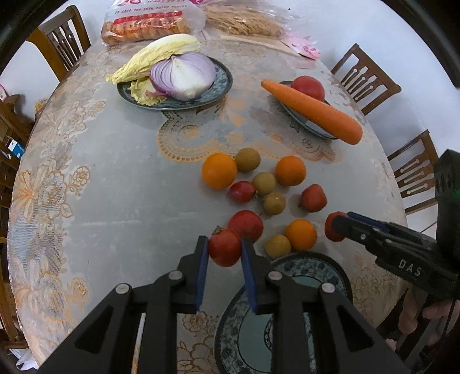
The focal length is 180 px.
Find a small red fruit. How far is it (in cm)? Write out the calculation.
Pixel: (241, 191)
Endpoints: (233, 200), (250, 183)
Apparent size = √((250 - 233)² + (200 - 183)²) = 24 px
Actual size ≈ 2.3 cm
Distance from the camera = focal length · actual size / apparent size = 180 · 2.3 / 24 = 17.2 cm
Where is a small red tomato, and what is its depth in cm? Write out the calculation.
Pixel: (246, 223)
Endpoints: (233, 215), (261, 234)
Apparent size = √((261 - 233)² + (234 - 215)²) = 34 px
Actual size ≈ 3.0 cm
Distance from the camera = focal length · actual size / apparent size = 180 · 3.0 / 34 = 15.9 cm
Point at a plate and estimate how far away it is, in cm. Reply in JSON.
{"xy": [243, 340], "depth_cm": 12.8}
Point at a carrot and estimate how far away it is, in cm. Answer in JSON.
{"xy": [331, 120], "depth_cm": 20.8}
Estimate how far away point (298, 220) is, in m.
0.166
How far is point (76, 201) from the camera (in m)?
0.144
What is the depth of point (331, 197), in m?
0.218
